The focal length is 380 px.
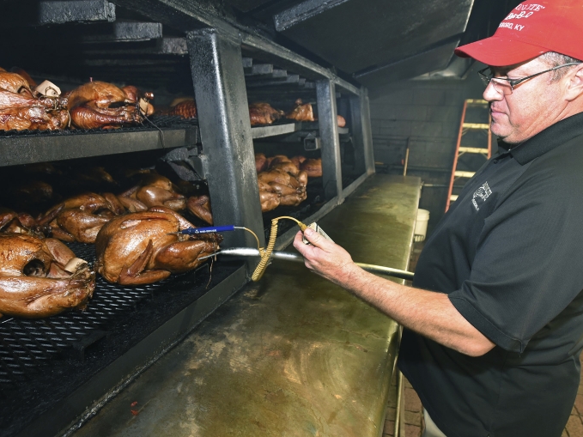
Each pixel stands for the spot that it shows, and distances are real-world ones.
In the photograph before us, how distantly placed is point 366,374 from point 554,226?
37.7 inches

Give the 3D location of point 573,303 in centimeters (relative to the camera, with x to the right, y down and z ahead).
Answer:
(118, 36, 153)

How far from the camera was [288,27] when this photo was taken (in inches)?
110

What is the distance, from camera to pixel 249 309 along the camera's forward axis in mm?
2174

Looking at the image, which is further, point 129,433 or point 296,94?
point 296,94

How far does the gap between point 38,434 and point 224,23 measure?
2115 millimetres

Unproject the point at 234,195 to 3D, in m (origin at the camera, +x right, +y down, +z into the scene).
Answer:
(-0.35, -0.14, 2.39)

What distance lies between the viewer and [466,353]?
138 cm

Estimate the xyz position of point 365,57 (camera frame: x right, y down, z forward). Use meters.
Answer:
(0.91, -1.96, 4.63)

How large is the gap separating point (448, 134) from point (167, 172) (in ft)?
27.6

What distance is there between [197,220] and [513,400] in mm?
2369

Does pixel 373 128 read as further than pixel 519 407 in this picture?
Yes

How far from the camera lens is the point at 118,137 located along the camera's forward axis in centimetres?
179

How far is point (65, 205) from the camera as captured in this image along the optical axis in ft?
8.42

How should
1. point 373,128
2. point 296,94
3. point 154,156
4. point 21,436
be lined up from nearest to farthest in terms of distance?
point 21,436 < point 154,156 < point 296,94 < point 373,128

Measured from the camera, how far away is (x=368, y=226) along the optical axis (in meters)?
3.88

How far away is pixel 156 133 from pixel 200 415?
1395 millimetres

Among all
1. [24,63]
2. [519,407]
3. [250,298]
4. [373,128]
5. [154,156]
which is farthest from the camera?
[373,128]

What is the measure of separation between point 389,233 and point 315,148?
1333mm

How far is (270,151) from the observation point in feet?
20.3

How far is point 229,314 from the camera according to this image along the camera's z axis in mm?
2122

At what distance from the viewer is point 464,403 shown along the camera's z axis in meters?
1.74

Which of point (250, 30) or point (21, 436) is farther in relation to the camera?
point (250, 30)
